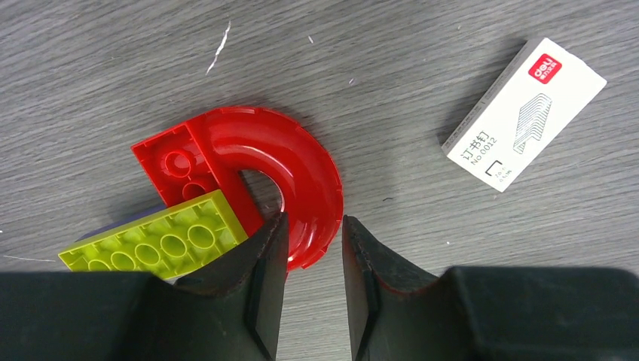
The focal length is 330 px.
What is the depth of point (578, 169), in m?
0.15
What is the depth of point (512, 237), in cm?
16.2
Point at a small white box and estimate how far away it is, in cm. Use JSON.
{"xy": [546, 86], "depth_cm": 11.9}
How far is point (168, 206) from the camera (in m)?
0.15
